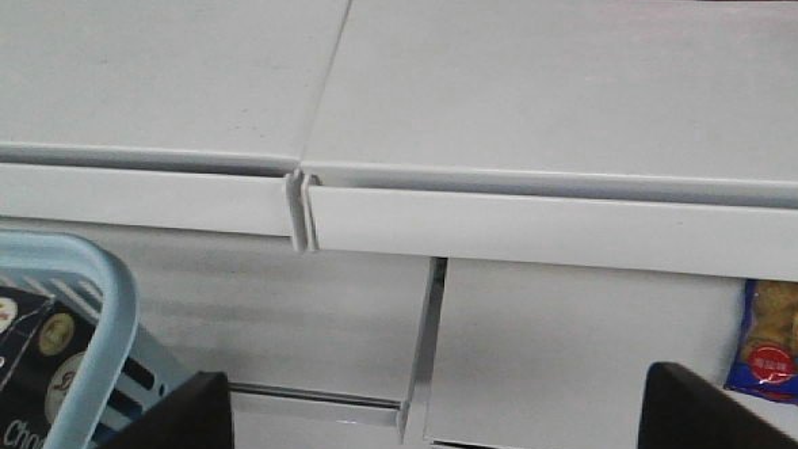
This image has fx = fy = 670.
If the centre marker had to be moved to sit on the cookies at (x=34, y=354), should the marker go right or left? left
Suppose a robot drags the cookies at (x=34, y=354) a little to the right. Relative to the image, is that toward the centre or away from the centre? toward the centre
